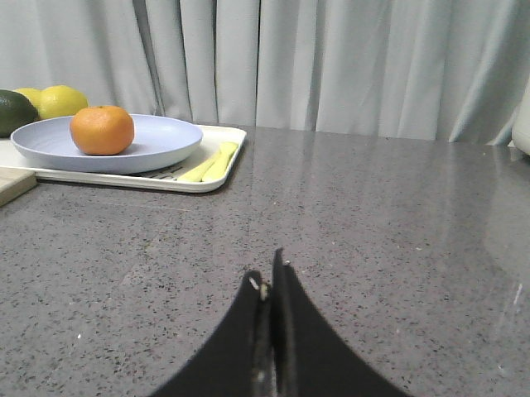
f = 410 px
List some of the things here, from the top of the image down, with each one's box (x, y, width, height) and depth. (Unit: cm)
white curtain: [0, 0, 530, 145], 68.1 cm
yellow lemon: [37, 85, 52, 34], 60.0 cm
yellow lemon: [13, 88, 28, 21], 60.3 cm
light blue plate: [11, 114, 192, 61], 58.6 cm
white tray: [0, 126, 247, 67], 43.0 cm
yellow marker: [202, 141, 36, 41], 48.5 cm
yellow marker: [176, 149, 44, 33], 47.0 cm

